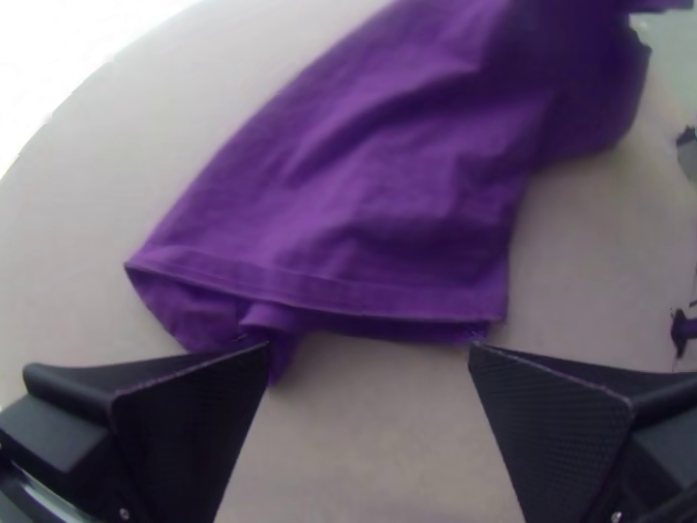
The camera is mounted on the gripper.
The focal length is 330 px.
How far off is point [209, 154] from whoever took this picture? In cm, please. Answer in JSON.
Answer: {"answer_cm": 24.5}
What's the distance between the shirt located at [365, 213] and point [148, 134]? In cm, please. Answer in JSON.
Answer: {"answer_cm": 21.0}
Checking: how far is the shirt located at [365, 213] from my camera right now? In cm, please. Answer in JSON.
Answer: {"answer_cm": 20.8}
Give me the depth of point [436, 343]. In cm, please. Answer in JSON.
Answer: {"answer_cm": 23.3}
